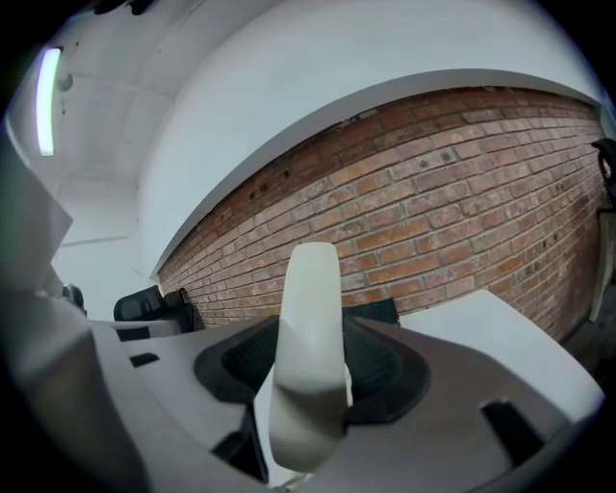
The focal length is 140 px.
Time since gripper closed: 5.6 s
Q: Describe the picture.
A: A fisheye view from a gripper shows a smooth off-white elongated object upright between dark pads, with a wall and a lit ceiling behind.
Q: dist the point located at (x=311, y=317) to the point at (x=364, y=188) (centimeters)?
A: 44.9 centimeters
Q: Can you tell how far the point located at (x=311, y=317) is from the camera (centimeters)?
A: 9.4 centimeters
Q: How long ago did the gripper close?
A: The gripper closed 5.6 seconds ago.
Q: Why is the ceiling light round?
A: It isn't; it's a long tube.
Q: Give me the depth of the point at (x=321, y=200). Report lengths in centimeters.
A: 49.5 centimeters
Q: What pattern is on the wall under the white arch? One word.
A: Brick
